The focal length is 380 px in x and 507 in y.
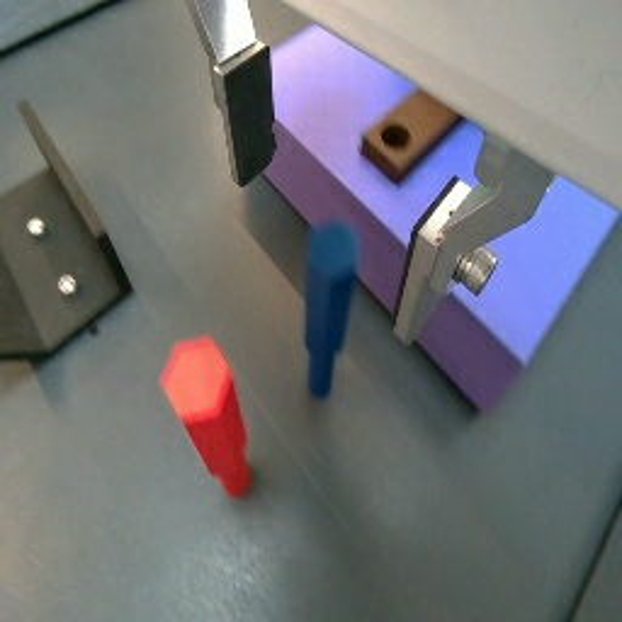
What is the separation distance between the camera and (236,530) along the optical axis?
0.199 meters

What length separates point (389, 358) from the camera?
0.795ft

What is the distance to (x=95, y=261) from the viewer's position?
26.2cm

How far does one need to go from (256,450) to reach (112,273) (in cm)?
13.7

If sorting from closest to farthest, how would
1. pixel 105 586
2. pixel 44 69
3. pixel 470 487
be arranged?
pixel 105 586
pixel 470 487
pixel 44 69

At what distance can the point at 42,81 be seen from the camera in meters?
0.349

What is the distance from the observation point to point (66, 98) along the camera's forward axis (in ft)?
1.117

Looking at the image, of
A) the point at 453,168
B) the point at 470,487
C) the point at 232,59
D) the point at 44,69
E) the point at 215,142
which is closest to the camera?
the point at 232,59

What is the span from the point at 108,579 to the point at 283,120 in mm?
222

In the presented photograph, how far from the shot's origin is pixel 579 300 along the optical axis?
265 millimetres

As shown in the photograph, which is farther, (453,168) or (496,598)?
(453,168)

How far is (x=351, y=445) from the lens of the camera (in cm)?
21.9

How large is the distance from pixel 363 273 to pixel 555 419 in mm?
135

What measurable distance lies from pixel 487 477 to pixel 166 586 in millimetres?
178

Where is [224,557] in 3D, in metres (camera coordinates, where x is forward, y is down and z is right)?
(0.194, 0.096, -0.041)

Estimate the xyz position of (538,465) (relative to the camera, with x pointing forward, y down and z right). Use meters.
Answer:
(0.217, 0.067, 0.135)

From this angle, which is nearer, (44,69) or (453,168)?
(453,168)

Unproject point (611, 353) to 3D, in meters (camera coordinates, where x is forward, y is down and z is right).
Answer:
(0.248, 0.021, 0.202)

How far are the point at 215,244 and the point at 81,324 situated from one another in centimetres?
9.5

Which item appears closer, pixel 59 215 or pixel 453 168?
pixel 453 168

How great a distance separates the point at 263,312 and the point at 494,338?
0.139 metres

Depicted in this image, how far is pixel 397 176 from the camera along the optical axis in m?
0.225

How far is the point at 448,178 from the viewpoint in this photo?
23.2 centimetres
